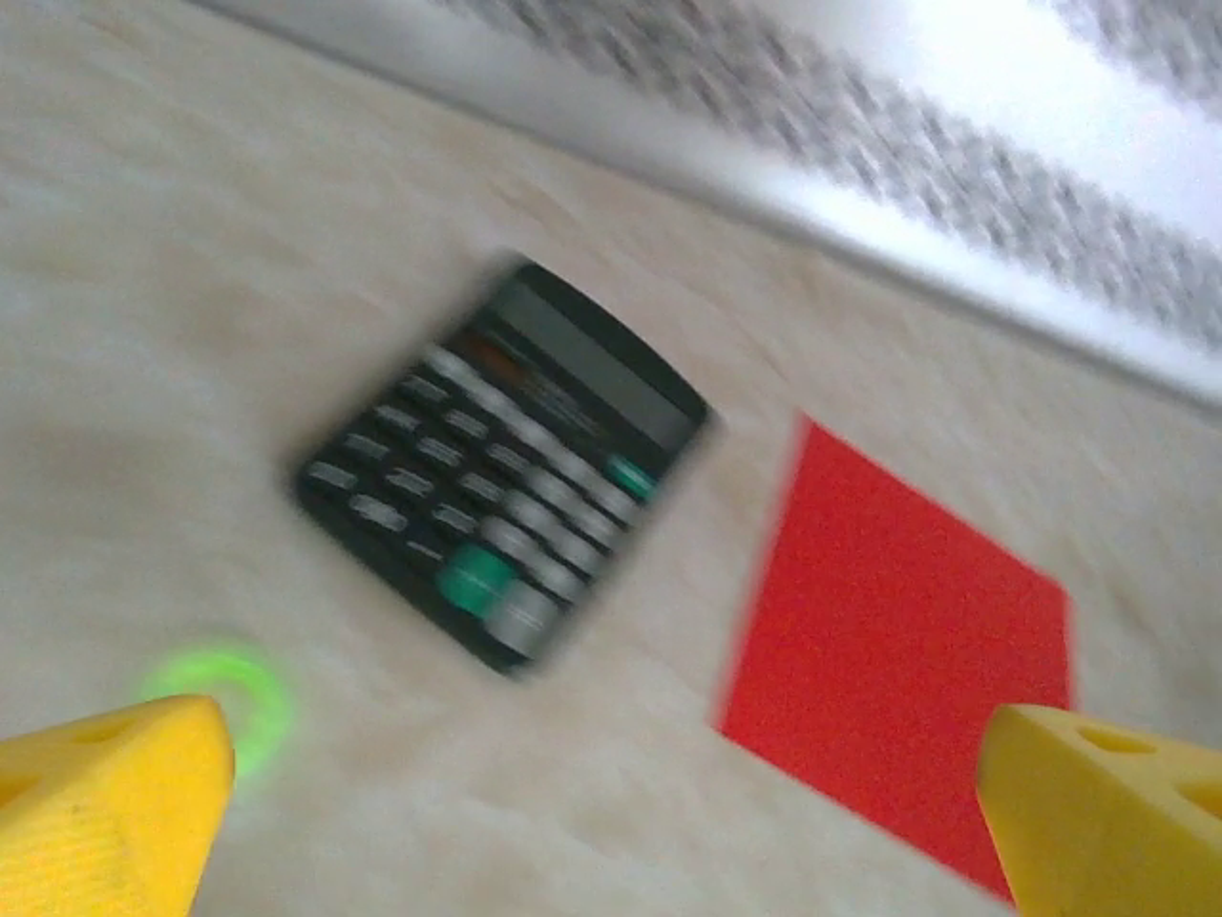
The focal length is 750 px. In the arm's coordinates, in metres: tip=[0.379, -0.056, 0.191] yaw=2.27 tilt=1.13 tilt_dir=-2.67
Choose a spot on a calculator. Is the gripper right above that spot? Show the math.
Calculator: at (505, 488)
Spot straight below the gripper: (347, 887)
Error right in the picture ~ 0.029 m
Error up in the picture ~ 0.137 m
Picture right, in the arm's axes = (cos(yaw), sin(yaw)) = (cos(2.27), sin(2.27)) = (-0.644, 0.765)
Picture up, in the arm's axes = (-sin(yaw), cos(yaw)) = (-0.765, -0.644)
Move = error right * picture right + error up * picture up = 0.029 * (-0.644, 0.765) + 0.137 * (-0.765, -0.644) = (-0.123, -0.066) m
New position = tip + move = (0.379, -0.056) + (-0.123, -0.066) = (0.256, -0.122) m
Length of the move = sqrt((-0.123)**2 + (-0.066)**2) = 0.140 m
Lined up (within 0.02 m)? 0.140 >= 0.02, so no
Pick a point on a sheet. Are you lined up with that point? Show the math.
Sheet: at (900, 650)
Spot straight below the gripper: (347, 887)
Error right in the picture ~ 0.239 m
Error up in the picture ~ 0.114 m
Picture right, in the arm's axes = (cos(yaw), sin(yaw)) = (cos(2.27), sin(2.27)) = (-0.644, 0.765)
Picture up, in the arm's axes = (-sin(yaw), cos(yaw)) = (-0.765, -0.644)
Move = error right * picture right + error up * picture up = 0.239 * (-0.644, 0.765) + 0.114 * (-0.765, -0.644) = (-0.241, 0.109) m
New position = tip + move = (0.379, -0.056) + (-0.241, 0.109) = (0.138, 0.053) m
Length of the move = sqrt((-0.241)**2 + 0.109**2) = 0.265 m
Lined up (within 0.02 m)? 0.265 >= 0.02, so no
